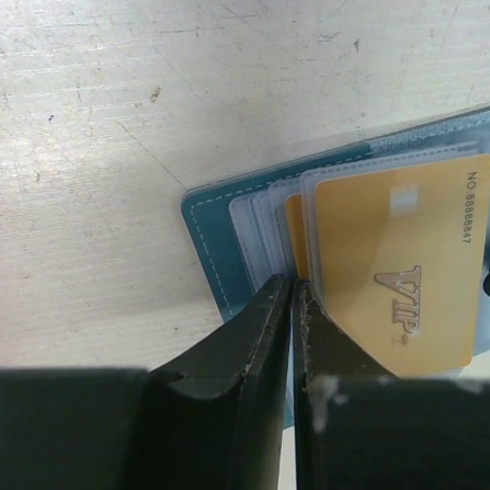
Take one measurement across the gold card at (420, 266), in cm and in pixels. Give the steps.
True size ≈ 5.4 cm
Opposite edges: (321, 274), (481, 262)
Size in pixels = √((481 - 321)² + (274 - 262)²) = 160 px
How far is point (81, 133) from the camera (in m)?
0.122
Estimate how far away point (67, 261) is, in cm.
13.9
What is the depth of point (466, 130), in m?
0.143
